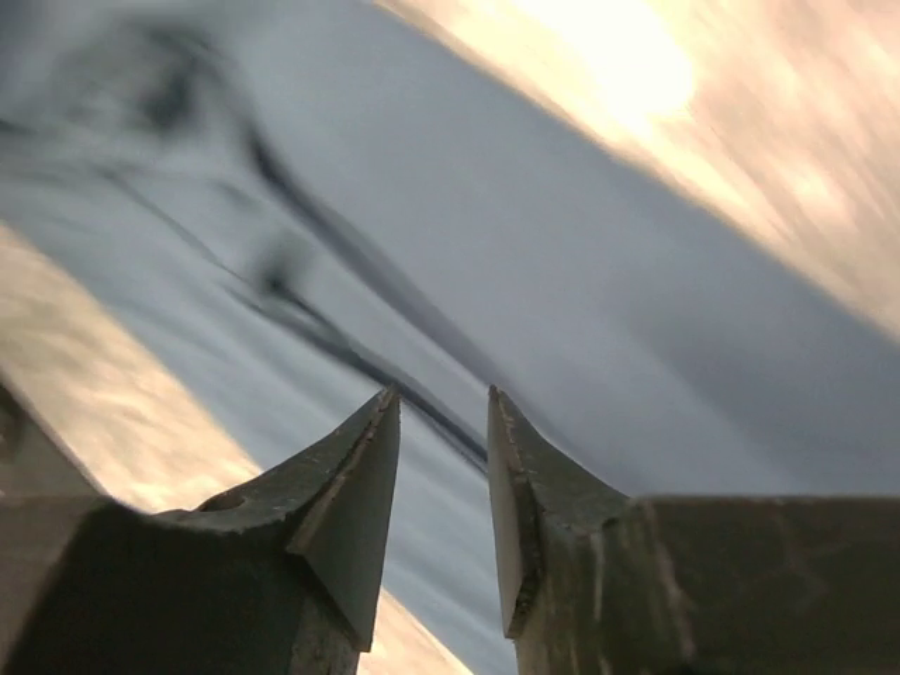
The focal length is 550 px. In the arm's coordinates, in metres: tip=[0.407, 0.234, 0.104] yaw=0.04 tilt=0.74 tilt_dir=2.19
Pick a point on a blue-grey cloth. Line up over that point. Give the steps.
Blue-grey cloth: at (307, 204)
Going straight down, the gripper lands at: (545, 329)
Gap right in the picture ≈ -0.116 m
Gap up in the picture ≈ 0.048 m
Picture right, in the arm's axes = (cos(yaw), sin(yaw)) = (cos(0.04), sin(0.04)) = (0.999, 0.040)
Picture up, in the arm's axes = (-sin(yaw), cos(yaw)) = (-0.040, 0.999)
Move = gap right · picture right + gap up · picture up = -0.116 · (0.999, 0.040) + 0.048 · (-0.040, 0.999) = (-0.118, 0.043) m
New position = tip + move = (0.407, 0.234) + (-0.118, 0.043) = (0.289, 0.277) m
Length of the move = √((-0.118)² + 0.043²) = 0.126 m
Already lined up (within 0.02 m)? 0.126 ≥ 0.02, so no
